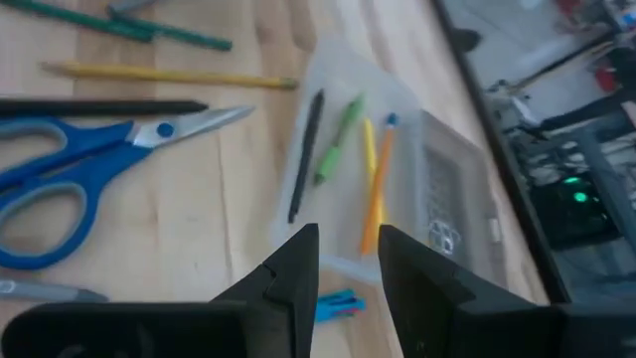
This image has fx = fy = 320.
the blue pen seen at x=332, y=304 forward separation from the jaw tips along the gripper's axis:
9cm
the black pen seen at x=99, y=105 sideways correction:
left: 14cm
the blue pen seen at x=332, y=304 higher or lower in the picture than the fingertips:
lower
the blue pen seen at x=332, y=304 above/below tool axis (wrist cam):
down: 11cm
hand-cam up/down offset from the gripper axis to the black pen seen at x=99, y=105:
up: 3cm
